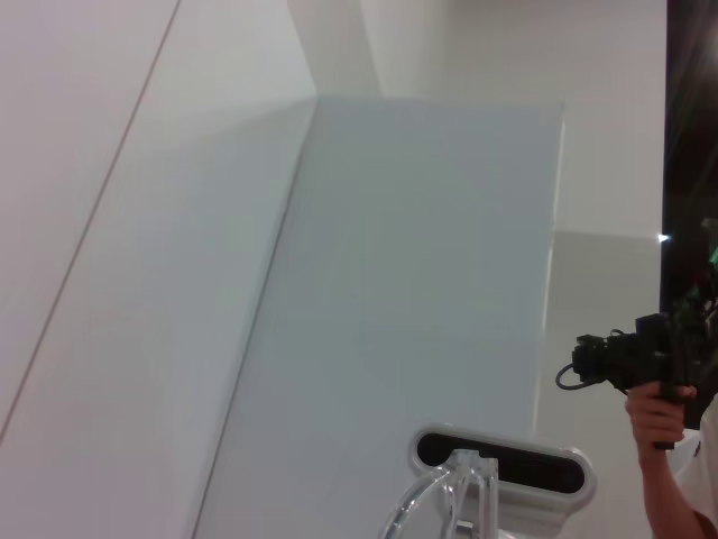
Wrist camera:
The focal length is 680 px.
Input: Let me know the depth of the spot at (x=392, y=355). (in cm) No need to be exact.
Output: 88
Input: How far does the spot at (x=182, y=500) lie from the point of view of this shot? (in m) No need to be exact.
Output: 0.78
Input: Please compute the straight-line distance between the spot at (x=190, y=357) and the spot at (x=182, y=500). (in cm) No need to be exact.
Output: 16
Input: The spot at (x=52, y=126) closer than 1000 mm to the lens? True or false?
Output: True.
